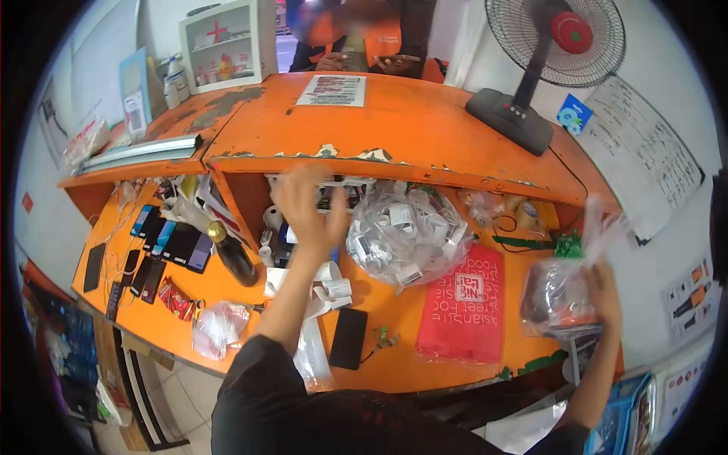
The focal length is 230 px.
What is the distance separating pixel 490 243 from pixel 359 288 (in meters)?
0.490

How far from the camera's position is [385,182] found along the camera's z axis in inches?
25.53

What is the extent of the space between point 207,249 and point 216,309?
0.704ft

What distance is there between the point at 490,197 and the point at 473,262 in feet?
1.013

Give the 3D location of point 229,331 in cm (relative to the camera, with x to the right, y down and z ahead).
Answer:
(-37.1, 26.7, 48.2)

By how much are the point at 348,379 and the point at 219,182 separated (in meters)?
0.531

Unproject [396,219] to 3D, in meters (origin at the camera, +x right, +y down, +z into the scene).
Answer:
(0.059, -0.022, 0.576)

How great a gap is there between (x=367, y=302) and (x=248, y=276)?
1.098ft

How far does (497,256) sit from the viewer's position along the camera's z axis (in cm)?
71.5

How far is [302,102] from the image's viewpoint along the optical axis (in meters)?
0.446

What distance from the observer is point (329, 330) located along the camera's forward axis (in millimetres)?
553

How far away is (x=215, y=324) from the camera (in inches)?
19.10

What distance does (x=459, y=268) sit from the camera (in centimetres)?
64.4

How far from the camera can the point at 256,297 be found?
578 millimetres

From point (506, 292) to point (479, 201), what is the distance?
34.4 cm

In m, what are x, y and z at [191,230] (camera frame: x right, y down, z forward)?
(-0.606, 0.008, 0.608)

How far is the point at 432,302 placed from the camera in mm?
596

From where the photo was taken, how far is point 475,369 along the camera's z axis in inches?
19.14
